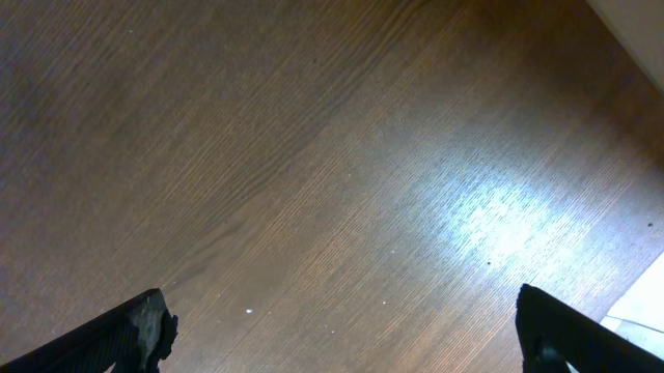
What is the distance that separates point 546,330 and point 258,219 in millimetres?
259

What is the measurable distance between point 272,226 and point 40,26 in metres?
0.247

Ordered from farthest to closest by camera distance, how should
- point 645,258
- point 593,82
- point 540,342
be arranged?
point 645,258 > point 593,82 > point 540,342

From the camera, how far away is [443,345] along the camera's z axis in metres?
0.355

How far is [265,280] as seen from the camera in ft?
1.052

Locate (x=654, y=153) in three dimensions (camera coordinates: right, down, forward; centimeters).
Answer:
(34.0, -3.3, 34.9)

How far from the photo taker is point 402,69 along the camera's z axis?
0.305 m

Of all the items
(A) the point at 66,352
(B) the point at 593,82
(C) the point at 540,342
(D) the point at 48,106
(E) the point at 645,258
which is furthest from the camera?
(E) the point at 645,258

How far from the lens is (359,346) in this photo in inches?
13.52

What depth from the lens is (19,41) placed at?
10.48 inches

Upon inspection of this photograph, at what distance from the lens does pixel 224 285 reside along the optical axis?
0.317 metres

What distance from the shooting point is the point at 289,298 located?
0.327m

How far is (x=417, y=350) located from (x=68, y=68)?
41.6 centimetres

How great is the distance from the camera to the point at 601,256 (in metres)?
0.362

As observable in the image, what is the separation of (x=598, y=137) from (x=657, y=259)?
16.2 centimetres

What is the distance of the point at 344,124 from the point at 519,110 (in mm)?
172

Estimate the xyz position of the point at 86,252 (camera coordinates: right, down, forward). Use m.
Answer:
(-0.216, 0.060, 0.297)

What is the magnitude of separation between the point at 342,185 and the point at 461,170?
0.117 m

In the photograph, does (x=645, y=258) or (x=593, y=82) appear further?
(x=645, y=258)

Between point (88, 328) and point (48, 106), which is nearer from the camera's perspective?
point (88, 328)

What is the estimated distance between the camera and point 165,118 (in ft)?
0.945

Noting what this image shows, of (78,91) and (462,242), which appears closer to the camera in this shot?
(78,91)

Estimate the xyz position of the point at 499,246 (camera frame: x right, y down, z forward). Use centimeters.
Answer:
(17.6, 6.3, 34.5)
